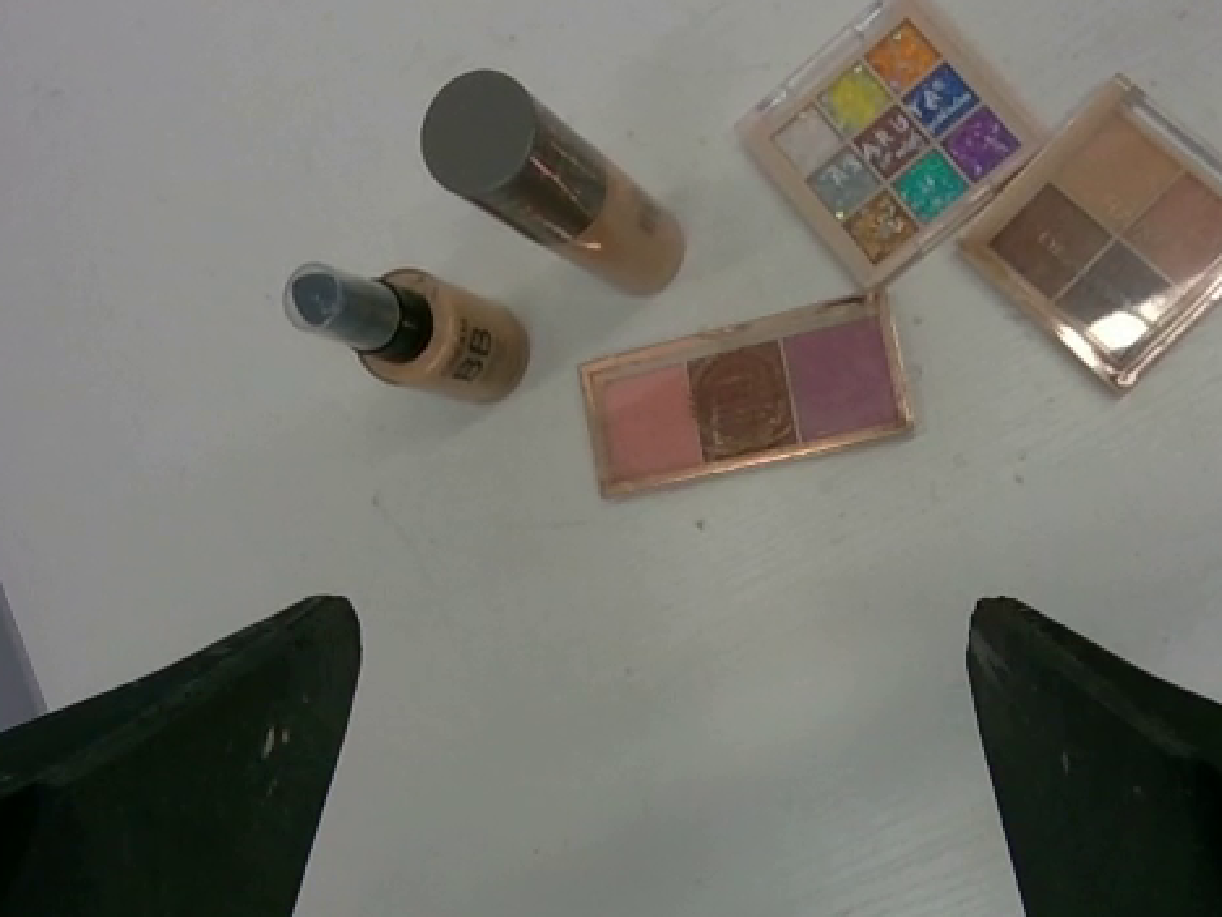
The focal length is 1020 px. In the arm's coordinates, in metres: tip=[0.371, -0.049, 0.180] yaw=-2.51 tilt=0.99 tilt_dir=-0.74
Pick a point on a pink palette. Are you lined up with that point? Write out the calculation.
Pink palette: pixel (805, 382)
Where the gripper would land if lowered vertically: (853, 600)
Error right in the image ≈ -0.012 m
Error up in the image ≈ 0.068 m
Image right, in the arm's axes = (cos(yaw), sin(yaw)) = (cos(-2.51), sin(-2.51)) = (-0.807, -0.590)
Image up, in the arm's axes = (-sin(yaw), cos(yaw)) = (0.590, -0.807)
Move = error right × image right + error up × image up = -0.012 × (-0.807, -0.590) + 0.068 × (0.590, -0.807) = (0.050, -0.048) m
Goal = tip + move = (0.371, -0.049) + (0.050, -0.048) = (0.421, -0.097) m
Distance to move = √(0.050² + (-0.048)²) = 0.069 m
Lined up (within 0.02 m)? 0.069 ≥ 0.02, so no
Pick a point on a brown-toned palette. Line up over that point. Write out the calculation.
Brown-toned palette: pixel (1129, 225)
Where the gripper would land if lowered vertically: (853, 600)
Error right in the image ≈ 0.085 m
Error up in the image ≈ 0.109 m
Image right, in the arm's axes = (cos(yaw), sin(yaw)) = (cos(-2.51), sin(-2.51)) = (-0.807, -0.590)
Image up, in the arm's axes = (-sin(yaw), cos(yaw)) = (0.590, -0.807)
Move = error right × image right + error up × image up = 0.085 × (-0.807, -0.590) + 0.109 × (0.590, -0.807) = (-0.004, -0.138) m
Goal = tip + move = (0.371, -0.049) + (-0.004, -0.138) = (0.367, -0.187) m
Distance to move = √((-0.004)² + (-0.138)²) = 0.138 m
Lined up already (within 0.02 m)? 0.138 ≥ 0.02, so no
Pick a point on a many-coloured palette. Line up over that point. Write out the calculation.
Many-coloured palette: pixel (891, 134)
Where the gripper would land if lowered vertically: (853, 600)
Error right in the image ≈ 0.016 m
Error up in the image ≈ 0.144 m
Image right, in the arm's axes = (cos(yaw), sin(yaw)) = (cos(-2.51), sin(-2.51)) = (-0.807, -0.590)
Image up, in the arm's axes = (-sin(yaw), cos(yaw)) = (0.590, -0.807)
Move = error right × image right + error up × image up = 0.016 × (-0.807, -0.590) + 0.144 × (0.590, -0.807) = (0.072, -0.126) m
Goal = tip + move = (0.371, -0.049) + (0.072, -0.126) = (0.443, -0.175) m
Distance to move = √(0.072² + (-0.126)²) = 0.145 m
Lined up already (within 0.02 m)? 0.145 ≥ 0.02, so no
